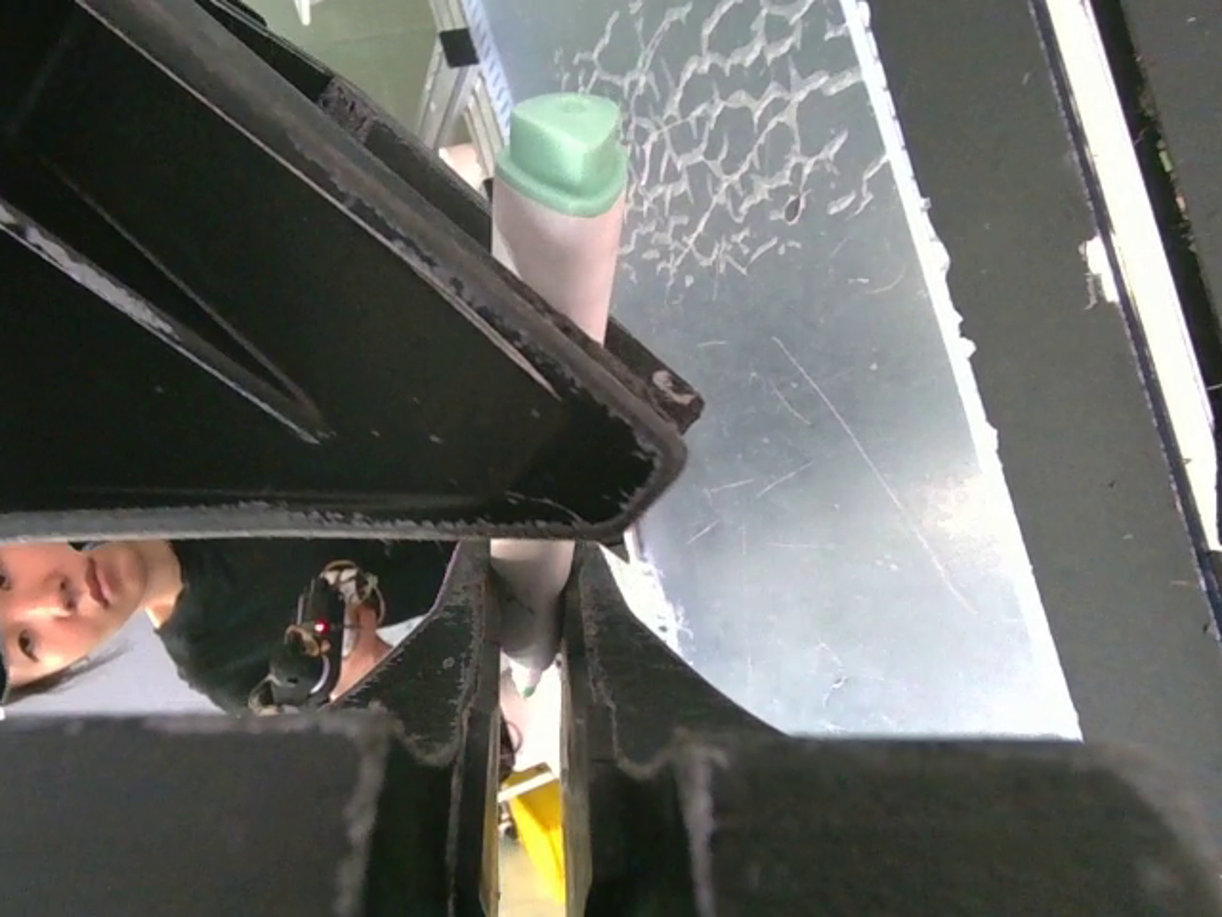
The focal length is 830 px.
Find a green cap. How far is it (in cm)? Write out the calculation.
Pixel: (560, 163)
Endpoints: (510, 131), (627, 170)
Size in the image = sqrt((627 - 510)**2 + (170 - 131)**2) = 123 px
Real size ~ 1.2 cm
Distance = focal length * real size / size in the image = 830 * 1.2 / 123 = 8.1 cm
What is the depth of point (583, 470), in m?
0.081
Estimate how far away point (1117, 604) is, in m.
0.257
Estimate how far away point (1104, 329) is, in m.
0.236
